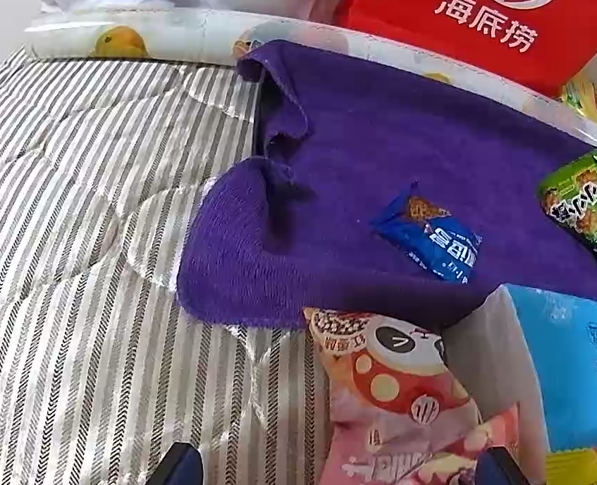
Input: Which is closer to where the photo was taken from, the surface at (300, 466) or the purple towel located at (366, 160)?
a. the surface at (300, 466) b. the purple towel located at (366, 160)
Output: a
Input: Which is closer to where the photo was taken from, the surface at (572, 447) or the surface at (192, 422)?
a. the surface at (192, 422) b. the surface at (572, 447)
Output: b
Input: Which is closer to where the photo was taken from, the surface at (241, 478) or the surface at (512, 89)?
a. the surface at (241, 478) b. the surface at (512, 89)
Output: a
